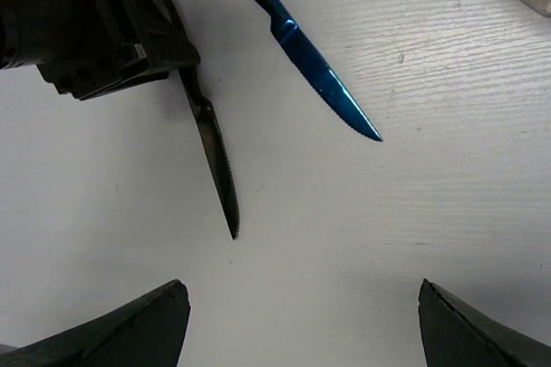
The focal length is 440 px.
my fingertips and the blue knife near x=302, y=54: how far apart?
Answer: Close to 23.1 cm.
